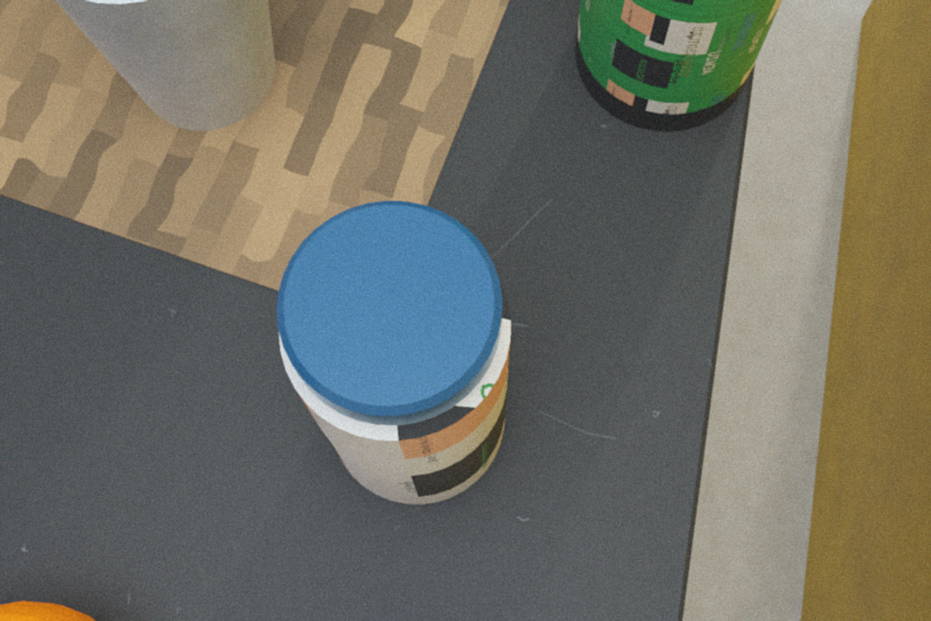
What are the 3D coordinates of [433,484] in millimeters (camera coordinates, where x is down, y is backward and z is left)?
(54, -372, 10)

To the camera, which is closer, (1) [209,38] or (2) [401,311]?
(2) [401,311]

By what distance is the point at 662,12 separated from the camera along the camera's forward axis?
14.87 inches

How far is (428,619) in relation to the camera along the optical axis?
401mm

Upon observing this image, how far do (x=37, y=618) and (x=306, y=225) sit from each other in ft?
0.547

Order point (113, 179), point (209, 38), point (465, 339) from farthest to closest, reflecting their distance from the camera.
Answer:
point (113, 179) > point (209, 38) > point (465, 339)

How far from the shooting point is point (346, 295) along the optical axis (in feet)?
0.957

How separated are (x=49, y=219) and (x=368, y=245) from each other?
0.201 meters

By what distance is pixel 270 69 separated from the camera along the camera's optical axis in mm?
451

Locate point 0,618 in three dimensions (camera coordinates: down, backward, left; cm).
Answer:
(9.1, -35.2, 13.7)

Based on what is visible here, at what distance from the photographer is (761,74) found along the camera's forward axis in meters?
1.157

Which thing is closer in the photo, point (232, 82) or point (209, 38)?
point (209, 38)

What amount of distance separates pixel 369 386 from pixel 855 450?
2.375 feet

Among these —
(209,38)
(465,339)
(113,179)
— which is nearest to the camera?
(465,339)

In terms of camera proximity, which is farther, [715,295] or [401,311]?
[715,295]

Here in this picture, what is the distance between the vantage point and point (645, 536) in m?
0.408

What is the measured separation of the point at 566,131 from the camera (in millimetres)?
454

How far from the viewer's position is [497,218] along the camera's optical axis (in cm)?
44.4

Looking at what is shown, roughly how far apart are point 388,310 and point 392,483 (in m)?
0.095

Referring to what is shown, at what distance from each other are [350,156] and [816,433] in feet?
2.344

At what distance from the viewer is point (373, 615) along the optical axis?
0.402 meters

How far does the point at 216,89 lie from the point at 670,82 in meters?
0.160

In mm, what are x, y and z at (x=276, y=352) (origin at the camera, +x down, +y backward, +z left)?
(15, -430, 68)
